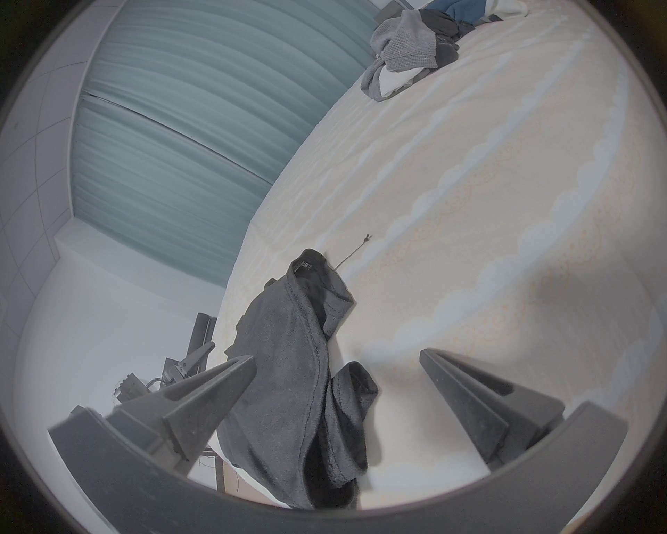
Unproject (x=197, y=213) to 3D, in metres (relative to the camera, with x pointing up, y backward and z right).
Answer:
(0.530, -1.466, -1.329)

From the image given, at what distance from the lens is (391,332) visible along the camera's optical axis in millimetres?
106

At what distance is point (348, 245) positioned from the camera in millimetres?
178

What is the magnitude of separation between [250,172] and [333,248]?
1539mm

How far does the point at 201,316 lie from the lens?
1871mm

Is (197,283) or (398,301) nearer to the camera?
(398,301)

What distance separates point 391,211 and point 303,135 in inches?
57.62

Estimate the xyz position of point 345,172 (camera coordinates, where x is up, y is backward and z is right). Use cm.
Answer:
(14.3, -25.5, 1.9)

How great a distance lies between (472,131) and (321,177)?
0.278 meters

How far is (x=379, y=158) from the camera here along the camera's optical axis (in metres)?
0.194

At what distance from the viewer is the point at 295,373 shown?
132 millimetres

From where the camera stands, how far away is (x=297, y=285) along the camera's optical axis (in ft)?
0.520

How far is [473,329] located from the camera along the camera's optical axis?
71 millimetres

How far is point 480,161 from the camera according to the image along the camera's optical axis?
0.093 m

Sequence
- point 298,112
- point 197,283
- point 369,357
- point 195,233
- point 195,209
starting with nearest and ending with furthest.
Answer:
point 369,357, point 298,112, point 195,209, point 195,233, point 197,283

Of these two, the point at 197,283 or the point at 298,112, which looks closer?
the point at 298,112

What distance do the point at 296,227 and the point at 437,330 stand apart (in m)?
0.288

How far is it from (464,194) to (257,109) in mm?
1574

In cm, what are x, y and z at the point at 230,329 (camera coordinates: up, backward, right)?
(-18.2, -47.3, -30.5)

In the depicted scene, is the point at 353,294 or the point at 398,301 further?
the point at 353,294

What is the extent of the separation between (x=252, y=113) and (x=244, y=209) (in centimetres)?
83.7

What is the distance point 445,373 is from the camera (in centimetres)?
6.2

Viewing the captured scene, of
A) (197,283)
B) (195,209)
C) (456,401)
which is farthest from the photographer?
(197,283)
